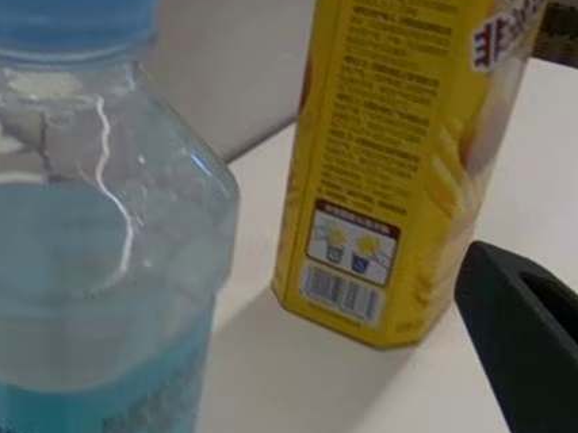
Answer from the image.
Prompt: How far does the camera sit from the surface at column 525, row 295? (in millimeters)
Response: 116 millimeters.

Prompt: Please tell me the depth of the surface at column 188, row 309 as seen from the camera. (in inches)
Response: 6.0 inches.

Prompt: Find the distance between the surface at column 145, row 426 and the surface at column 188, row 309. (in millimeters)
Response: 25 millimeters.

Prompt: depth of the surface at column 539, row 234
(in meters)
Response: 0.430 meters.

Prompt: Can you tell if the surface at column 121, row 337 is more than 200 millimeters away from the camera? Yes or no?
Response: No.

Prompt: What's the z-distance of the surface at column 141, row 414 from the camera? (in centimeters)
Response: 15.5 centimeters.

